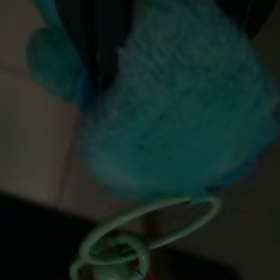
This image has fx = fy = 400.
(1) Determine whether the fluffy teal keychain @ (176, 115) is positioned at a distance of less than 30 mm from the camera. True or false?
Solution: False
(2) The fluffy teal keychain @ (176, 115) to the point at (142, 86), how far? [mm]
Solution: 9 mm
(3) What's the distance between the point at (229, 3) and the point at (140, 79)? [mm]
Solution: 21 mm
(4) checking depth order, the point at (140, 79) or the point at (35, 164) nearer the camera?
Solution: The point at (140, 79)
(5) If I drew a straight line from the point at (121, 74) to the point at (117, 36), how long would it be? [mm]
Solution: 7 mm
